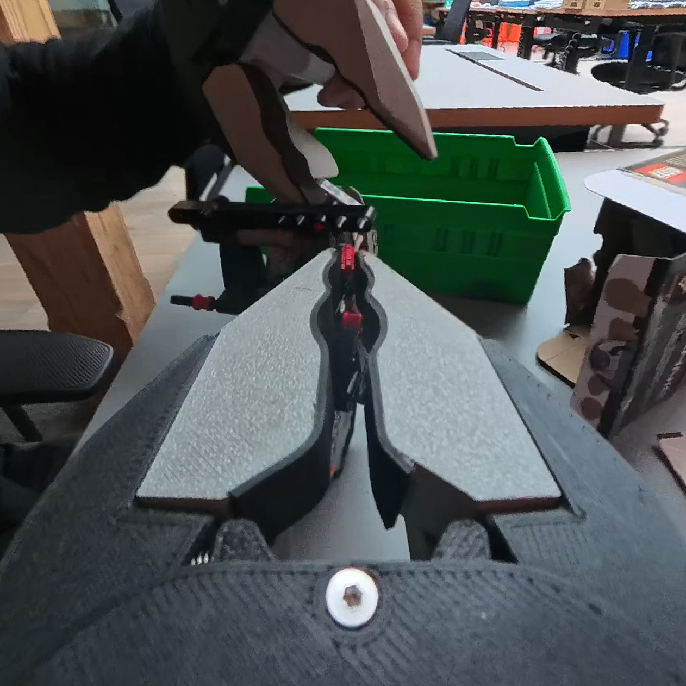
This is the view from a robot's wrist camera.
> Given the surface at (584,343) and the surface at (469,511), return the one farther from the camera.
The surface at (584,343)
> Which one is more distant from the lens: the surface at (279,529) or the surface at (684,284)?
The surface at (684,284)
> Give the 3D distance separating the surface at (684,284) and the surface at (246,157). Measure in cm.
22.9 cm
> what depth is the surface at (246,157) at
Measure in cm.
18.7 cm
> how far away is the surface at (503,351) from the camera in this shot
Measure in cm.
9.3 cm
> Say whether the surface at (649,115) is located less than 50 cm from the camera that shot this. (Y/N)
N
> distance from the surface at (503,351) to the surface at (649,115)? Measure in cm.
89.3 cm
